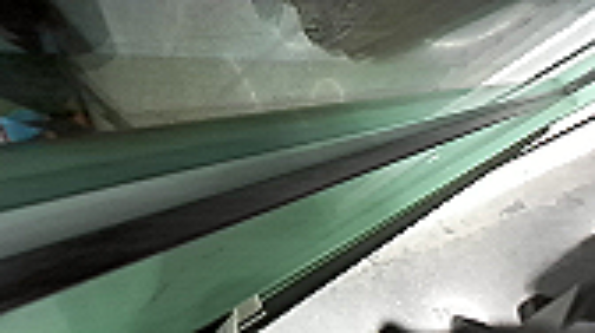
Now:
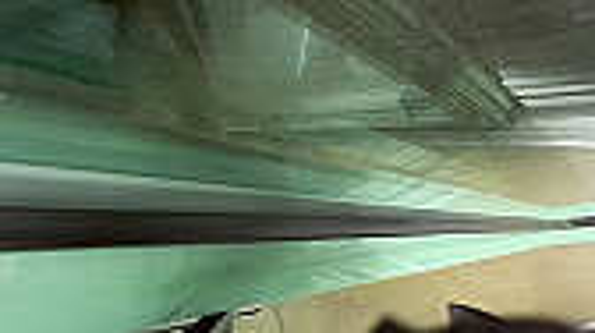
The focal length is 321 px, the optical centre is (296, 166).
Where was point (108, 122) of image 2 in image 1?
out of view
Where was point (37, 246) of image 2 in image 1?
on the gripper
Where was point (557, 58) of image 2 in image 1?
out of view
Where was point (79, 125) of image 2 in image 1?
out of view
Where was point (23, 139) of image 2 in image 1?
out of view
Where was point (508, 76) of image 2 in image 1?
out of view
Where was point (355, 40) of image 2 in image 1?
out of view
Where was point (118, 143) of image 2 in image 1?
out of view
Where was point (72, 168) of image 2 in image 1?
out of view
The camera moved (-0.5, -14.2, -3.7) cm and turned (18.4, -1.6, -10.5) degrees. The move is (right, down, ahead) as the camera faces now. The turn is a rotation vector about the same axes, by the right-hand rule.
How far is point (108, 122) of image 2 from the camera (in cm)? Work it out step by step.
In image 1: out of view, so can't triangulate
Estimated depth ~ 12.4 cm
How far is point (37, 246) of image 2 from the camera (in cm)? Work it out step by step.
In image 1: it moves with the camera, so can't triangulate
Estimated depth ~ 10.3 cm
